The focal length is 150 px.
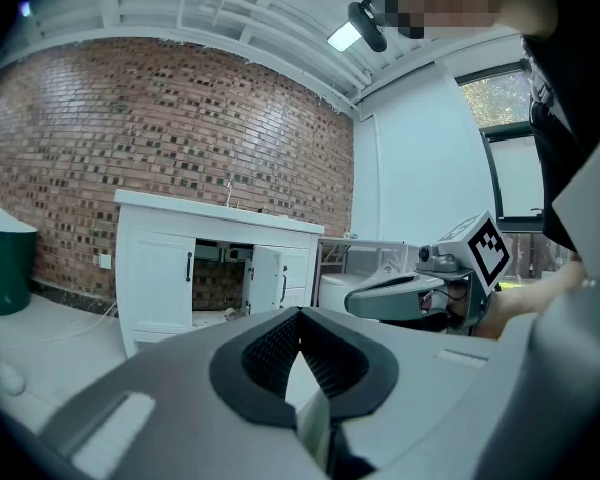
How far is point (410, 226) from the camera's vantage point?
123.2 cm

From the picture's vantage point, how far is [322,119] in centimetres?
153.4

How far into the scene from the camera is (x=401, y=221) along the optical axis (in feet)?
4.285

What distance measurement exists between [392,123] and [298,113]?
42.41 inches

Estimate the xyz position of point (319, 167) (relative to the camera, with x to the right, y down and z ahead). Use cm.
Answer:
(20.7, -76.5, 153.0)

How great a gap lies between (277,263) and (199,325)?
22.17 inches

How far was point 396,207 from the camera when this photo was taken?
1.349m

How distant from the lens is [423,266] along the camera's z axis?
0.168 m

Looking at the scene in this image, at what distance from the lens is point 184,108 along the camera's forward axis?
78.4 cm

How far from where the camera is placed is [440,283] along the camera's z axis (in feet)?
0.379

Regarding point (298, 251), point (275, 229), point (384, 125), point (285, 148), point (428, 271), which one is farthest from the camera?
point (384, 125)

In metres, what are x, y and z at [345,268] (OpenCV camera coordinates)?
(0.503, 0.318, 1.678)

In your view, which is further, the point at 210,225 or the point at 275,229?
the point at 275,229

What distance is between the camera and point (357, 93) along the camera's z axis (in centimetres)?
155.0

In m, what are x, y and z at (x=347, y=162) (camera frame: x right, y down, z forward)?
(0.596, -0.973, 1.769)

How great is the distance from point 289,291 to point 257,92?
1.734m

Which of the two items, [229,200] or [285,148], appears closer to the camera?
[229,200]

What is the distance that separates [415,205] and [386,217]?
0.312 metres

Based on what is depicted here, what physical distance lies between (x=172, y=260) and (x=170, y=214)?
0.187 m

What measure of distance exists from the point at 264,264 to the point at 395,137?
1851 millimetres

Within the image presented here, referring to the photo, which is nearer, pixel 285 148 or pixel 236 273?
pixel 236 273

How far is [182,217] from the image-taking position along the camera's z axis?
54.5 centimetres

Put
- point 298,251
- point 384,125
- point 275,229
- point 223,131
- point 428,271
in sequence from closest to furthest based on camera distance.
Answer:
1. point 428,271
2. point 275,229
3. point 298,251
4. point 223,131
5. point 384,125
